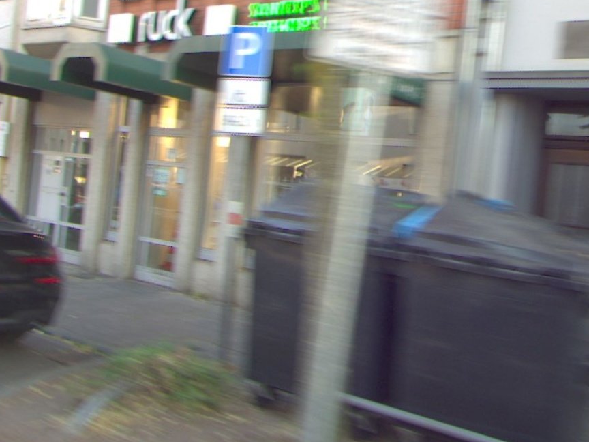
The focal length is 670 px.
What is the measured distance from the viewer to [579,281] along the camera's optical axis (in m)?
3.30

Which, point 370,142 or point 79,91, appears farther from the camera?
point 79,91

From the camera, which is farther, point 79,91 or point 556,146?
point 79,91

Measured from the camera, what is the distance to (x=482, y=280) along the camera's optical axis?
368cm

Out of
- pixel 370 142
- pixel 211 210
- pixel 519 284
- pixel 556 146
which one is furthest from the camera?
pixel 211 210

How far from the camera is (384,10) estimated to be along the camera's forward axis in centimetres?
239

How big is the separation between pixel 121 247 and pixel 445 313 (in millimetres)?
7486

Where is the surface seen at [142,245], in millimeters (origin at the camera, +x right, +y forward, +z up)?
(-2155, 10539, -348)

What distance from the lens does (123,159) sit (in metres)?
11.5

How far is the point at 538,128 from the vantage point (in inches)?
251

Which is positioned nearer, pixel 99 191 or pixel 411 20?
pixel 411 20

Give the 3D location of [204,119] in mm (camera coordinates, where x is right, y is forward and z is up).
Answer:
(-1149, 9485, 1310)

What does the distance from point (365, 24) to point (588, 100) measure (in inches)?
176

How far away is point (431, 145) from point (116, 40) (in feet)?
18.6

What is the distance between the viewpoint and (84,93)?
11.0 m

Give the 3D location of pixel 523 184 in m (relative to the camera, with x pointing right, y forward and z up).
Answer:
(2.25, 6.38, 0.35)

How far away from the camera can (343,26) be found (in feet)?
7.92

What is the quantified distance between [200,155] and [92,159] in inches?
94.1

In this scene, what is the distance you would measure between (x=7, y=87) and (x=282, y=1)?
1110 centimetres

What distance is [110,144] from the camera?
10.9m

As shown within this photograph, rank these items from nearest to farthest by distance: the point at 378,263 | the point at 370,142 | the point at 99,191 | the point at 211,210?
the point at 378,263 → the point at 370,142 → the point at 211,210 → the point at 99,191

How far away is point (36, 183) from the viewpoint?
41.3 ft

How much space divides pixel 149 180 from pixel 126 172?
332 millimetres
